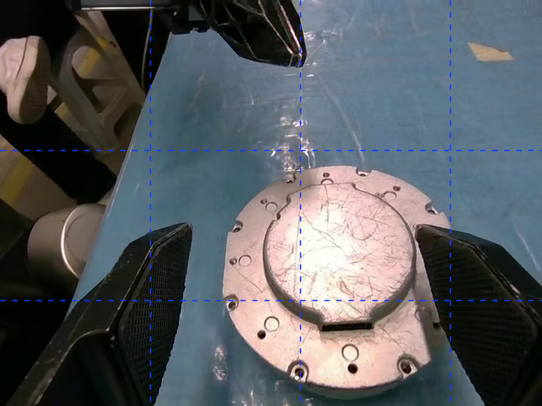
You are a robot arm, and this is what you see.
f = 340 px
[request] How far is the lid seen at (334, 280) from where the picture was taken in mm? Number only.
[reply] 111
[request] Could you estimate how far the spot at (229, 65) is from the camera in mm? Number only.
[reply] 287
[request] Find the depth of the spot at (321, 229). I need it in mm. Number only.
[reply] 123
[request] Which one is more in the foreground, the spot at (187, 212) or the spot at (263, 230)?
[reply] spot at (263, 230)
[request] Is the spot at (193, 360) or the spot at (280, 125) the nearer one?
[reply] spot at (193, 360)
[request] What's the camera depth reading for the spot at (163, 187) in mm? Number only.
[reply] 214
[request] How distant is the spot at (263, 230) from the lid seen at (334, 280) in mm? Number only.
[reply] 36
